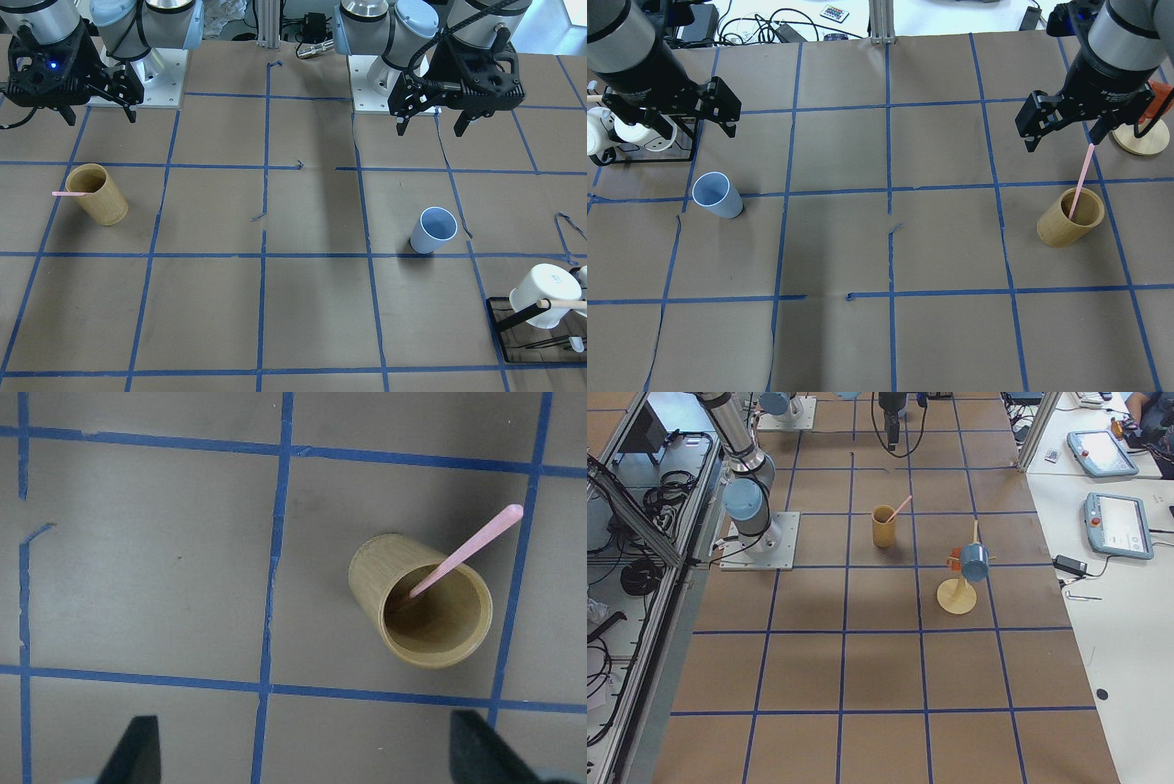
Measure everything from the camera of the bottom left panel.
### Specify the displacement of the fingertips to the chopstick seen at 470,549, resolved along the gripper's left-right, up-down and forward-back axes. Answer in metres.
0.113 metres to the right, 0.044 metres up, 0.139 metres forward

